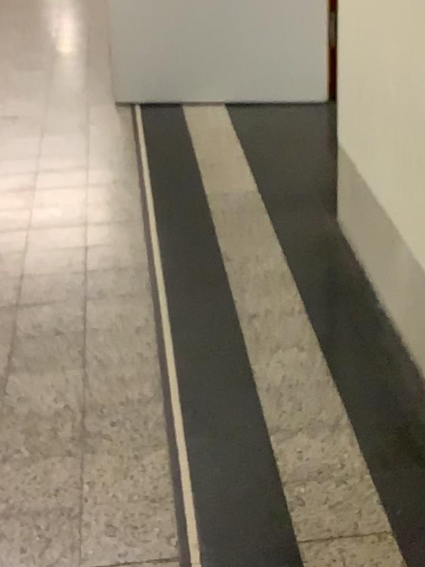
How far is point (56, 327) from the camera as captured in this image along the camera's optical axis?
10.4 ft

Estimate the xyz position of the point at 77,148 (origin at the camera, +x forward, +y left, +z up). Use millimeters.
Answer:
(4597, 568, 567)

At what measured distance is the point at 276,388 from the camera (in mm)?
2825

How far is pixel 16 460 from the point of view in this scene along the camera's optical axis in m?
2.59

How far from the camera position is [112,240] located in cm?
374

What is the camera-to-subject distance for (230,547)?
228cm

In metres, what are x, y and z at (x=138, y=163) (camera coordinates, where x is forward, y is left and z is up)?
(4.44, 0.30, 0.49)

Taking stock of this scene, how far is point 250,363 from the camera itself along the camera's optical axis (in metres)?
2.95

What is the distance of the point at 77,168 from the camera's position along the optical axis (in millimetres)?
4387

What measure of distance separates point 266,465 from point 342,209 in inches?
53.7

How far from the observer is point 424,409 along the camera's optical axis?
2.72 m

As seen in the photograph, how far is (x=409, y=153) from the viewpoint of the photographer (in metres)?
2.76

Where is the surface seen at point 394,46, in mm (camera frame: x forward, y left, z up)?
(2822, -476, 622)
